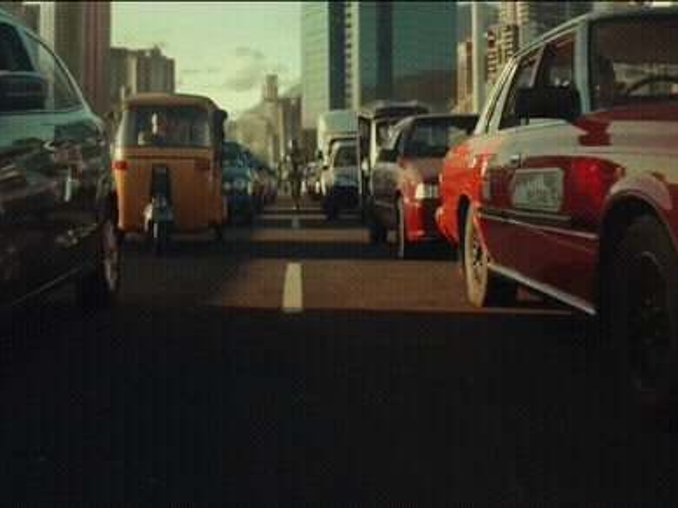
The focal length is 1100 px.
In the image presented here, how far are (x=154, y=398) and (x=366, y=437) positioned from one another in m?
1.00

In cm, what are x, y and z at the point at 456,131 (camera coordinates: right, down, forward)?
(129, -134, 1207)

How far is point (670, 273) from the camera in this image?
3.42 m

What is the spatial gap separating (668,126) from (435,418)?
1282mm

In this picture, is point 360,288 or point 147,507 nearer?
point 147,507

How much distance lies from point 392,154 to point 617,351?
26.4 feet

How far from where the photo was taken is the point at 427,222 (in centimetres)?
1043

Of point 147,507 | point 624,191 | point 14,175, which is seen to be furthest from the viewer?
point 14,175

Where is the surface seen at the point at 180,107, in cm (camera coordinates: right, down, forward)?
(-194, -180, 1340)

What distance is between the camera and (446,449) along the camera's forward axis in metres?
3.50

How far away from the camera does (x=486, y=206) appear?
20.4 feet

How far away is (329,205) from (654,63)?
17.0 meters

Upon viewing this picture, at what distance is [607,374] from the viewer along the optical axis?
483 centimetres

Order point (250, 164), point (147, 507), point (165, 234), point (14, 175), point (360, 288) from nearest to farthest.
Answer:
point (147, 507) → point (14, 175) → point (360, 288) → point (165, 234) → point (250, 164)

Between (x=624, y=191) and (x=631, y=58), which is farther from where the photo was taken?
(x=631, y=58)

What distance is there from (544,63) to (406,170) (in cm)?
535

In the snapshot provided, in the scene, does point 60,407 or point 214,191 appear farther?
point 214,191

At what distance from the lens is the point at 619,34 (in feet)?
17.0

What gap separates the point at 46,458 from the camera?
337 cm

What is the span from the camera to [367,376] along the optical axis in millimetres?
4726

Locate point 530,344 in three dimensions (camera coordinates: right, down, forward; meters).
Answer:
(0.97, 0.46, 5.60)

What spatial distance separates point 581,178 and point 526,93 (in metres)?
0.52

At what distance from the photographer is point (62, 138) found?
18.1ft
